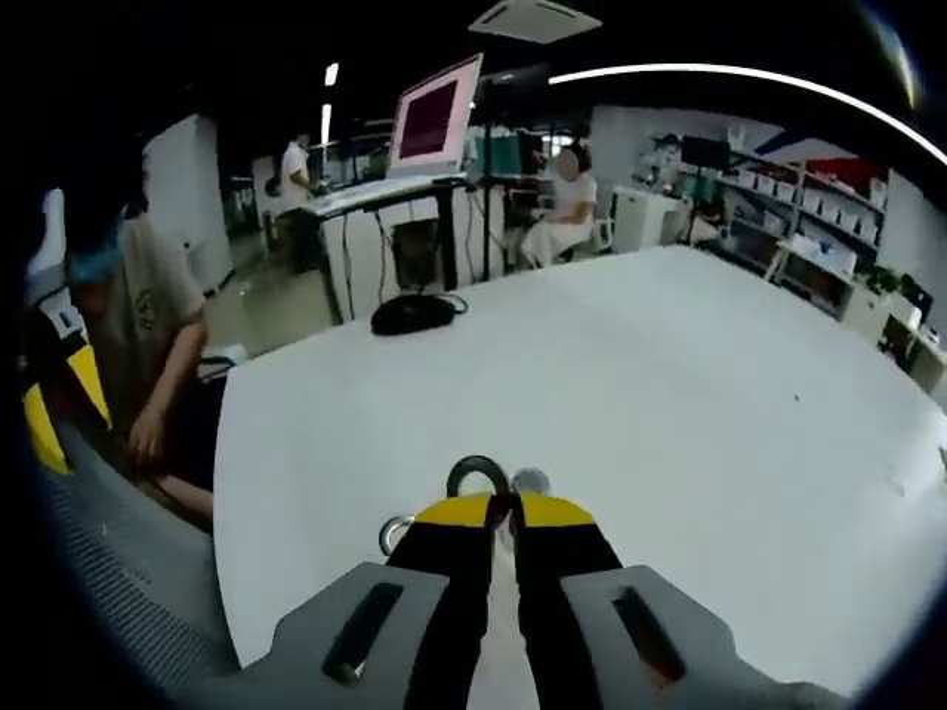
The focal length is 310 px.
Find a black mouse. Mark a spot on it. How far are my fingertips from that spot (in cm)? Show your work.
Where the fingertips would meet: pixel (521, 482), depth ≈ 12.8 cm
Black mouse: pixel (406, 314), depth ≈ 39.3 cm
Forward = object depth − fingertip depth = 39.3 − 12.8 = 26.5 cm
Right of the fingertips ≈ -12.7 cm
Down from the fingertips ≈ -10.7 cm
Total distance = √(forward² + right² + down²) = √(26.5² + (-12.7)² + (-10.7)²) = 31.3 cm
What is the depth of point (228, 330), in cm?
202.1
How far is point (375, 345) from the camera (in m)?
0.375
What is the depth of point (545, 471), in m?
0.225
